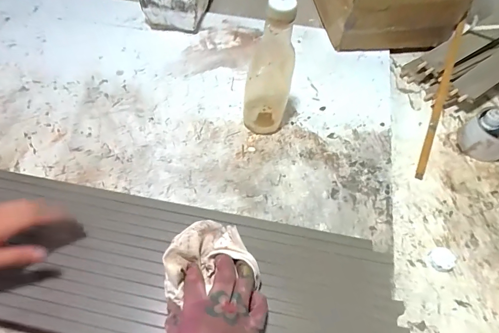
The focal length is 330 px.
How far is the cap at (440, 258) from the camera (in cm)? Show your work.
Opposite edges: (427, 259), (456, 259)
True size ≈ 4.4 cm
Size in the image = 456 - 427 = 29 px
Distance = focal length · true size / size in the image = 330 · 4.4 / 29 = 50.1 cm
